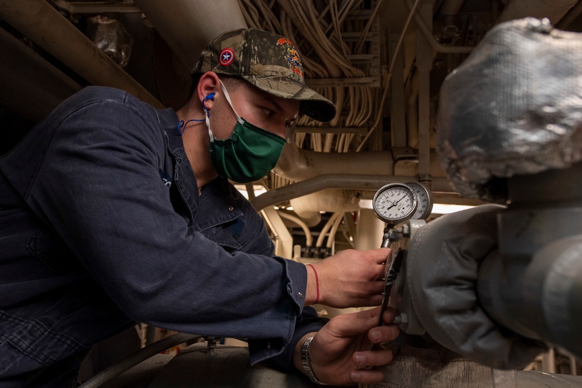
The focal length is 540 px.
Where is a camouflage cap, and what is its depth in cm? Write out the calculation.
Position in the image: (264, 67)
Edge pixels: (213, 40), (334, 105)
Size in pixels = √((334 - 213)² + (105 - 40)²) = 137 px
Physical size ≈ 24.9 cm
Distance from the camera = focal length × physical size / size in pixels = 540 × 24.9 / 137 = 98.1 cm
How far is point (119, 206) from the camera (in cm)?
68.5
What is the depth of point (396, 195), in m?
1.00
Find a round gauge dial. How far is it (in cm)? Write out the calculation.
Position in the image: (394, 202)
Edge pixels: (373, 208), (415, 196)
Size in pixels = √((415 - 373)² + (208 - 196)²) = 44 px
Physical size ≈ 7.9 cm
Distance from the camera = focal length × physical size / size in pixels = 540 × 7.9 / 44 = 97.0 cm
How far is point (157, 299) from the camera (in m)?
0.69
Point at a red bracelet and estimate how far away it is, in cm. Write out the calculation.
Position in the image: (316, 284)
Edge pixels: (313, 266), (318, 301)
Size in pixels = √((318 - 313)² + (301 - 266)²) = 35 px
Physical size ≈ 5.4 cm
Distance from the camera = focal length × physical size / size in pixels = 540 × 5.4 / 35 = 83.3 cm
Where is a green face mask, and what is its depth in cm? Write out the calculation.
Position in the image: (244, 150)
Edge pixels: (210, 140), (277, 160)
Size in pixels = √((277 - 210)² + (160 - 140)²) = 70 px
Physical size ≈ 12.4 cm
Distance from the camera = focal length × physical size / size in pixels = 540 × 12.4 / 70 = 95.7 cm
